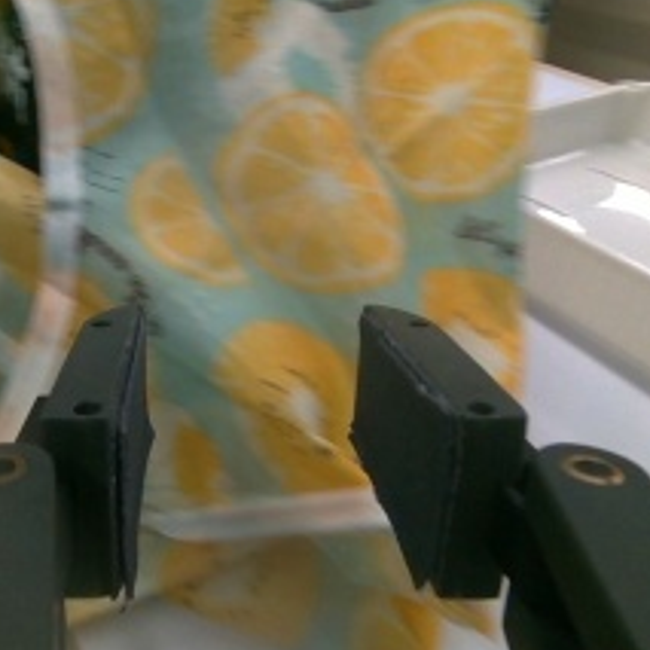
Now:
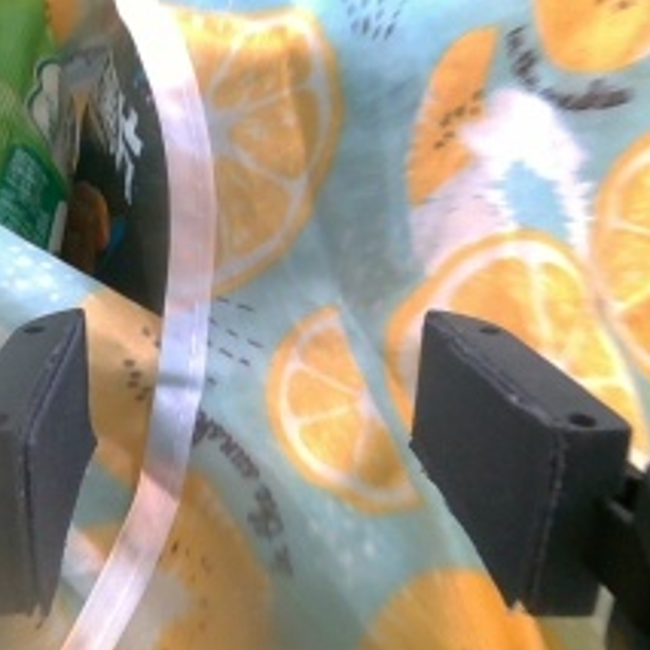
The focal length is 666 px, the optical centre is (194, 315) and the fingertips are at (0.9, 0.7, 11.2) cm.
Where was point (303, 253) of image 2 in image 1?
[143, 114]
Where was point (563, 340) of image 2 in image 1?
[331, 161]
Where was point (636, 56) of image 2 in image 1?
out of view
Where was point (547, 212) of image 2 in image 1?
[320, 81]
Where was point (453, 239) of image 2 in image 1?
[252, 99]
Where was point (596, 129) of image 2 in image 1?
[354, 24]
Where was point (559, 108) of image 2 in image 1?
[327, 11]
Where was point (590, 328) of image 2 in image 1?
[353, 156]
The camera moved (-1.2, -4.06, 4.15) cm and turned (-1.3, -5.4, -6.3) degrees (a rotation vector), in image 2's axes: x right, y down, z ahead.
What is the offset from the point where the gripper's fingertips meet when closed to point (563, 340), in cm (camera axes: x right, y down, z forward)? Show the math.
Match in image 1: (331, 161)
Lens distortion: small
With the camera's turn undone = (331, 161) rotated by (1.3, 5.4, 6.3) degrees = (416, 161)
Disparity in y = 161 − 340 = -179 px
Pixels from centre = 161 − 315 = -154 px
Depth = (focal length × move down − pixels from centre × move ahead) / disparity = (666 × (-4.06) − (-154) × 4.15) / (-179) = (-2703.96 − (-639.1)) / (-179) = -2064.86 / (-179) = 11.5 cm
Right of the camera = (x − centre x) × depth / focal length = (563 − 194) × 11.5 / 666 = 6.4 cm
Down from the camera = (y − centre y) × depth / focal length = (340 − 315) × 11.5 / 666 = 0.4 cm
Offset = (right, down, depth) − fingertips = (6.4, 0.4, 11.5) − (0.9, 0.7, 11.2) = (5.5, -0.3, 0.3) cm
Would closing now pinch that exact spot? no
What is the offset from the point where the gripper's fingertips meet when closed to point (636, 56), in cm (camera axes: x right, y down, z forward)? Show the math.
Match in image 1: out of view, so can't triangulate
Estimated depth ≈ 13.6 cm
Right of the camera = (x − centre x) × depth / focal length = (636 − 194) × 13.6 / 666 = 9.0 cm
Down from the camera = (y − centre y) × depth / focal length = (56 − 315) × 13.6 / 666 = -5.3 cm
Offset = (right, down, depth) − fingertips = (9.0, -5.3, 13.6) − (0.9, 0.7, 11.2) = (8.1, -6.0, 2.4) cm
Would closing now pinch that exact spot? no
